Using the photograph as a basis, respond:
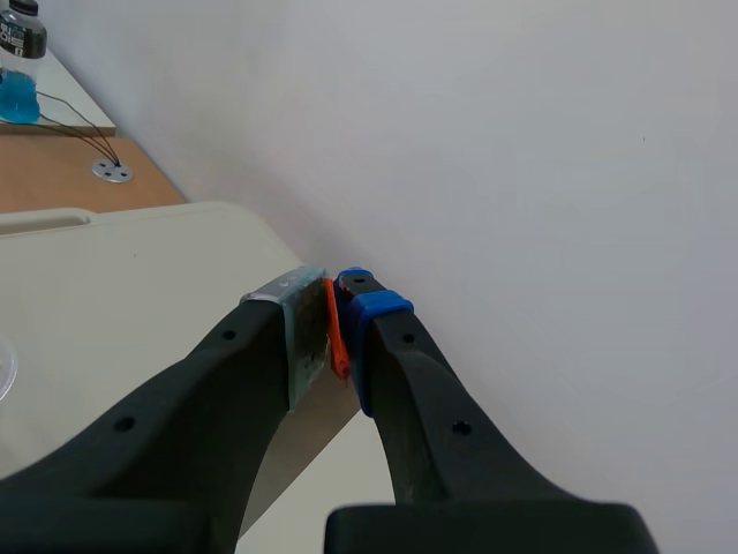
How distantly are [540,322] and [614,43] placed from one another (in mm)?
351

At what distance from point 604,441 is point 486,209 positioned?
0.361 m

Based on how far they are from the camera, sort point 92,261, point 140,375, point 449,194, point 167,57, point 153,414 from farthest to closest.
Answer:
point 167,57
point 449,194
point 92,261
point 140,375
point 153,414

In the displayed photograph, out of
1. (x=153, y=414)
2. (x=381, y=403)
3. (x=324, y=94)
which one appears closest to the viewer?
(x=153, y=414)

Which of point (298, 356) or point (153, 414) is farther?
point (298, 356)

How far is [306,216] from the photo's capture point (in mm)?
798

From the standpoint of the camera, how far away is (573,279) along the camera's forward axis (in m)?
0.586

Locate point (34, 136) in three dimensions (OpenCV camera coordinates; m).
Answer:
(-0.665, -0.267, 0.865)

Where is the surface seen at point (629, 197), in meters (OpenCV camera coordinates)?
(0.299, -0.090, 0.530)

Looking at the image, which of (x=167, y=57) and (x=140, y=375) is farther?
(x=167, y=57)

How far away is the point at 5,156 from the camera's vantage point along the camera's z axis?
2.620 feet

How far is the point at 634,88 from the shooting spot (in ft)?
1.639

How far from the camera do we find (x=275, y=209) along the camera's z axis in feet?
2.734

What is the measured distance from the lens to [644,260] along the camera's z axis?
0.538 metres

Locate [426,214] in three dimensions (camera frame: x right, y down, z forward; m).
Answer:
(0.074, -0.089, 0.674)

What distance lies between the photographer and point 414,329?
95 mm

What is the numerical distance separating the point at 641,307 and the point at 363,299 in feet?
1.828

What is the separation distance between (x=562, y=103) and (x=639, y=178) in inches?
5.00

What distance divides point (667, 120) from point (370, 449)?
0.484 meters

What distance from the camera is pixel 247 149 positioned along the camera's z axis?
83.0 cm

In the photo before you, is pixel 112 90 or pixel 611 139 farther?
pixel 112 90

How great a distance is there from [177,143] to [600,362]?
876 mm

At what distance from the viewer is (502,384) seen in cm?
67.7
